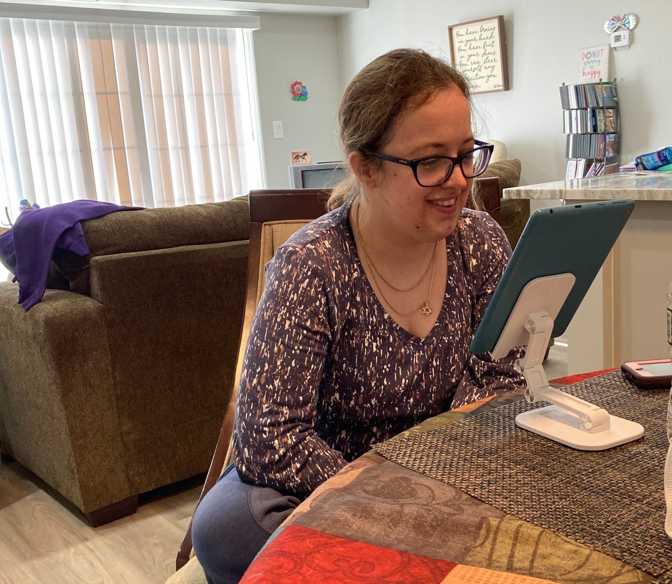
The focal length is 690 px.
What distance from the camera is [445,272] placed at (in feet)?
4.07

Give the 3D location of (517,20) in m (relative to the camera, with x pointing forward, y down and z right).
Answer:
(4.50, -1.78, 1.19)

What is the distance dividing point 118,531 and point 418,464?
1.78m

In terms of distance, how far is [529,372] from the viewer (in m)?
0.85

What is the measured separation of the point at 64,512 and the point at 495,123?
148 inches

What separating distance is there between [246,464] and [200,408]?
143 centimetres

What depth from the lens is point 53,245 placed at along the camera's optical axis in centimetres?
208

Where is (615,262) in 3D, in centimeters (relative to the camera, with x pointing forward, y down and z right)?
(195, -8, 79)

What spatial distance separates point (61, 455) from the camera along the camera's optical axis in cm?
219

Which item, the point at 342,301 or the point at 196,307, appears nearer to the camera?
the point at 342,301

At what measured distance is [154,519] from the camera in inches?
88.8

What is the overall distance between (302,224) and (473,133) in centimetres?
58

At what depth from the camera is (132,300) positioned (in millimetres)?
2182

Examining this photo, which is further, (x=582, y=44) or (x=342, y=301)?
(x=582, y=44)

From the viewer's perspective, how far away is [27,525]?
2252mm

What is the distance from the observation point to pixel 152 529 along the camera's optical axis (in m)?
2.18

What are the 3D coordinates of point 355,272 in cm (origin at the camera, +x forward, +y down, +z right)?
(115, -3, 3)

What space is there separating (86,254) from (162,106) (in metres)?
3.31

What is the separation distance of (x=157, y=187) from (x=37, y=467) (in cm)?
307

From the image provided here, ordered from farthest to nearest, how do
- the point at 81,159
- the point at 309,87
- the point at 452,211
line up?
the point at 309,87
the point at 81,159
the point at 452,211

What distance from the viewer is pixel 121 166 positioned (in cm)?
498

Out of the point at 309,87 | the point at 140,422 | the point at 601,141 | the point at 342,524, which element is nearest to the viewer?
the point at 342,524

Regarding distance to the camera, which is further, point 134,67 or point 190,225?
point 134,67
